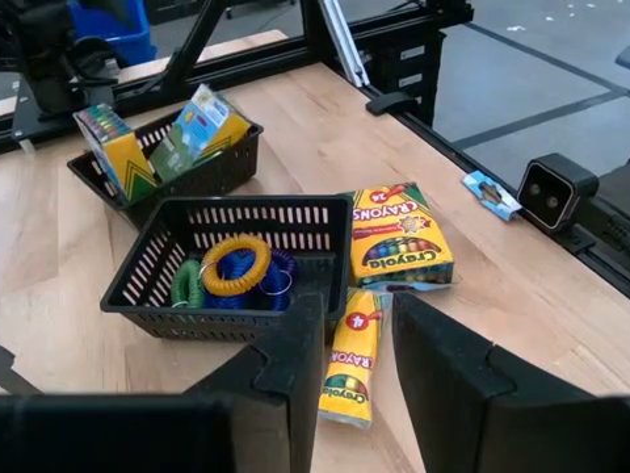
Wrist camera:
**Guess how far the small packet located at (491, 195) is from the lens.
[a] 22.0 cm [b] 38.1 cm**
[b] 38.1 cm

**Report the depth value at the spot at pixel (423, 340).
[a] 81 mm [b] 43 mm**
[a] 81 mm

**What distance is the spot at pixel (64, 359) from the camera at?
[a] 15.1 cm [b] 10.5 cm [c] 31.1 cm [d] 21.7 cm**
[c] 31.1 cm

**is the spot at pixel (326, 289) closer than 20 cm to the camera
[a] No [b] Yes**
[a] No

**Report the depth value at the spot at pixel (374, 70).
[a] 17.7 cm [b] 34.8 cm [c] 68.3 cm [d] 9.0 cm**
[c] 68.3 cm

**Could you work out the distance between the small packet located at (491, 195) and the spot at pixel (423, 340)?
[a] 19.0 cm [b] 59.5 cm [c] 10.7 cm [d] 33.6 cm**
[d] 33.6 cm

